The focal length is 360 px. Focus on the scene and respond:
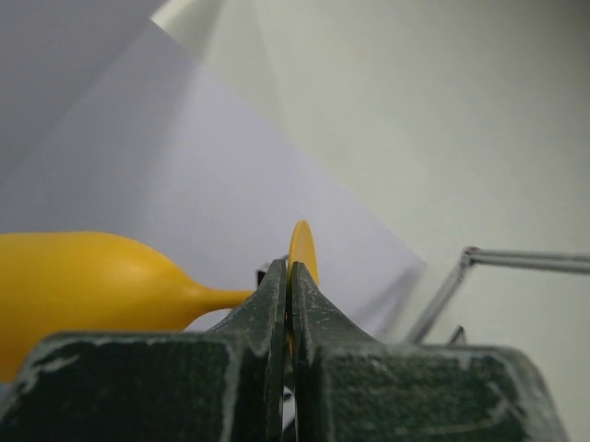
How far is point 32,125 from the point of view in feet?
2.562

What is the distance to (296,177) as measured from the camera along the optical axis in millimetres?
972

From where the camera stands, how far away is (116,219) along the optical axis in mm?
857

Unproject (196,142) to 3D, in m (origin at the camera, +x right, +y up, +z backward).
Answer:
(-0.244, 0.204, -0.905)

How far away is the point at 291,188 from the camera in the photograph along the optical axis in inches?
38.04

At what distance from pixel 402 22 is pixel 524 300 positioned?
968 mm

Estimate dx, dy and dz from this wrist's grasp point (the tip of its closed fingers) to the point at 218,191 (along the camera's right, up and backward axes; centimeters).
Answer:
(-19.2, 9.8, -76.5)

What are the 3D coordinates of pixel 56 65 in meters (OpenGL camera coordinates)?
(-0.485, 0.322, -0.729)

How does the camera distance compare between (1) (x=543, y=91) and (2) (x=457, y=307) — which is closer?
(2) (x=457, y=307)

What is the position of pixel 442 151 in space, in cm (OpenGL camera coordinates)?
(45.4, 22.1, -110.2)

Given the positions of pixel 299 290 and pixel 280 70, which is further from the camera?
pixel 280 70

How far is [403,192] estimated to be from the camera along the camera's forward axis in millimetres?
1066

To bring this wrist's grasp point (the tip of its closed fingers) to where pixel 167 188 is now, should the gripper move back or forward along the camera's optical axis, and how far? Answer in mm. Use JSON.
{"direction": "forward", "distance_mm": 735}

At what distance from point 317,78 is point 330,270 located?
53.4cm

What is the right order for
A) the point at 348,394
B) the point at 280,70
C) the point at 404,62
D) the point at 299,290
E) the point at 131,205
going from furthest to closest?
the point at 404,62, the point at 280,70, the point at 131,205, the point at 299,290, the point at 348,394

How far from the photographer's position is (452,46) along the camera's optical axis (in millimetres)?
1123

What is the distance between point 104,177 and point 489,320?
1186 mm

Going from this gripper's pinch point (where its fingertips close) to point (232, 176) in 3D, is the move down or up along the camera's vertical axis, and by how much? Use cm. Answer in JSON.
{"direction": "up", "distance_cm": 13.9}

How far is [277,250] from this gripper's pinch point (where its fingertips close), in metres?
0.803

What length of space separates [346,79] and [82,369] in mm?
1096

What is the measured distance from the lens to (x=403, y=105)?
1073 millimetres

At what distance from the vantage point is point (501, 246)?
1.158 metres

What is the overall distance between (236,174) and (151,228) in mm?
248

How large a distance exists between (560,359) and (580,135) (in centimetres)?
76.5

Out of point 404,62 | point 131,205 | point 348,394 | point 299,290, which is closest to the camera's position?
point 348,394

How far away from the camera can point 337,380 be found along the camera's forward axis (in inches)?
1.23

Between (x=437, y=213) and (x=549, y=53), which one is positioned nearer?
(x=437, y=213)
